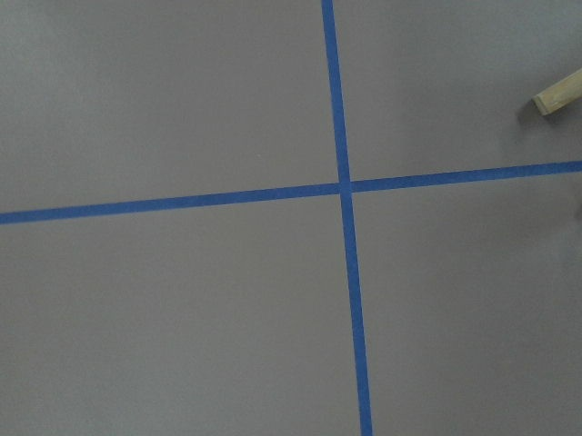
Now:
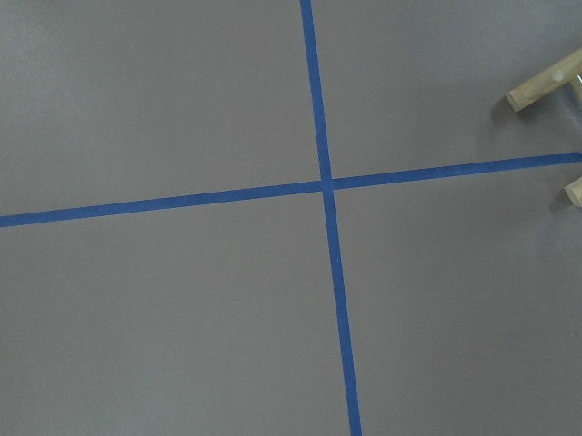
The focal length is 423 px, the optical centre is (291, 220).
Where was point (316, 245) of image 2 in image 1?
[331, 250]
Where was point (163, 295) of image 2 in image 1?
[172, 299]
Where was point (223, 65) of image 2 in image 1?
[238, 59]
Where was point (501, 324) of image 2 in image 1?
[520, 335]
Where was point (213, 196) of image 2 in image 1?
[225, 197]
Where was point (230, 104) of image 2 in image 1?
[245, 101]
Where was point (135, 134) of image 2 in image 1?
[144, 130]
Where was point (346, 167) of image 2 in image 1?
[365, 169]
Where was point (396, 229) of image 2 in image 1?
[416, 235]
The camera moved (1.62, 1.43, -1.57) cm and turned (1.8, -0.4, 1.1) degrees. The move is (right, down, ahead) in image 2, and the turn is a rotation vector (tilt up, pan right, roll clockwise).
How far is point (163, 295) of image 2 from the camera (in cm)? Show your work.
In image 1: (172, 299)
Lens distortion: small
Without the rotation = (172, 299) rotated by (-1.8, 0.4, -1.1) degrees = (176, 315)
Disparity in y = 315 − 295 = 20 px
Pixels from centre = 315 − 220 = 95 px
Depth = (focal length × move down − pixels from centre × move ahead) / disparity = (423 × 1.43 − 95 × (-1.57)) / 20 = (604.89 − (-149.15)) / 20 = 754.04 / 20 = 37.7 cm
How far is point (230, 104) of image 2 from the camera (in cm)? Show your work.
In image 1: (245, 101)
Lens distortion: small
Without the rotation = (245, 101) rotated by (-1.8, 0.4, -1.1) degrees = (246, 116)
Disparity in x = 246 − 230 = 16 px
Pixels from centre = 246 − 291 = -45 px
Depth = (focal length × move right − pixels from centre × move ahead) / disparity = (423 × 1.62 − (-45) × (-1.57)) / 16 = (685.26 − 70.65) / 16 = 614.61 / 16 = 38.4 cm
